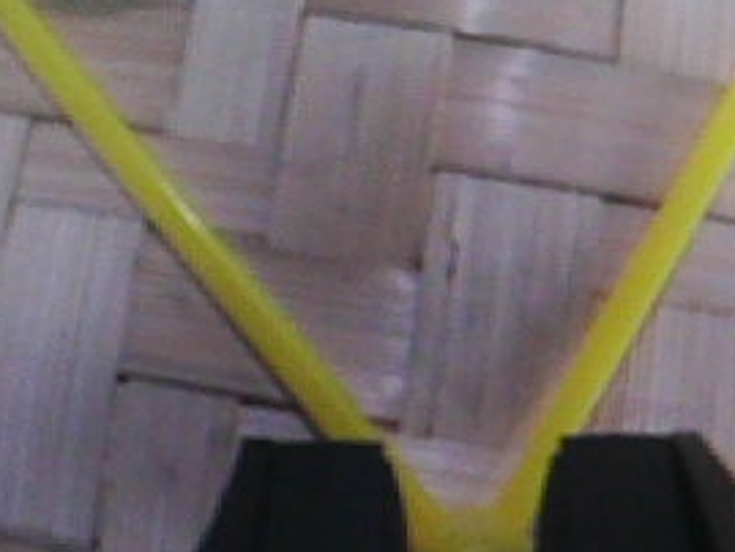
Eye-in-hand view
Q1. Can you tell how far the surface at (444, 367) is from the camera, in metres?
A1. The surface at (444, 367) has a depth from the camera of 0.143 metres.

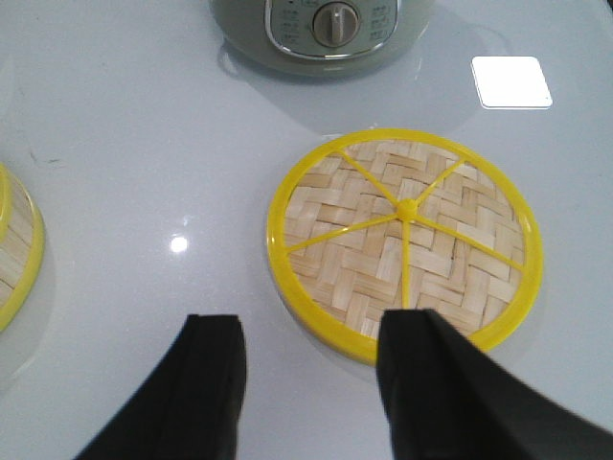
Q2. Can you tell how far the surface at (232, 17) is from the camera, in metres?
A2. The surface at (232, 17) has a depth from the camera of 0.460 metres.

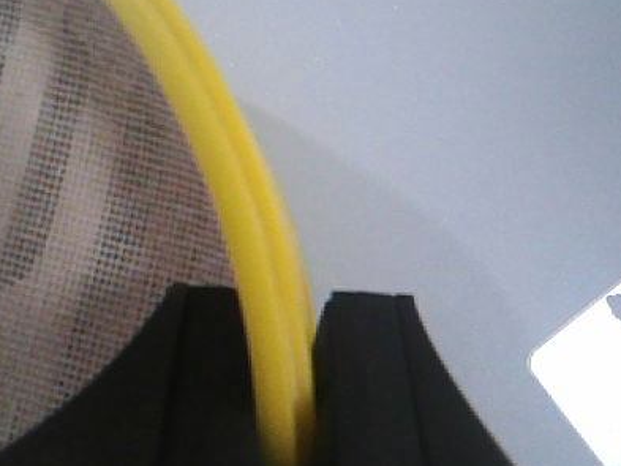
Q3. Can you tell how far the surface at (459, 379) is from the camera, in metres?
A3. The surface at (459, 379) has a depth from the camera of 0.228 metres.

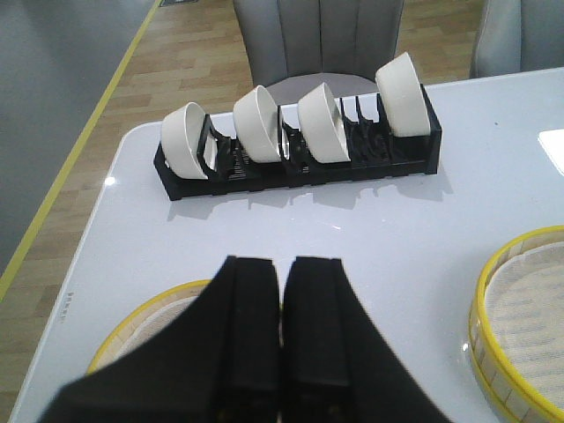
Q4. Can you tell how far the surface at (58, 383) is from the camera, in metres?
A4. The surface at (58, 383) has a depth from the camera of 0.479 metres.

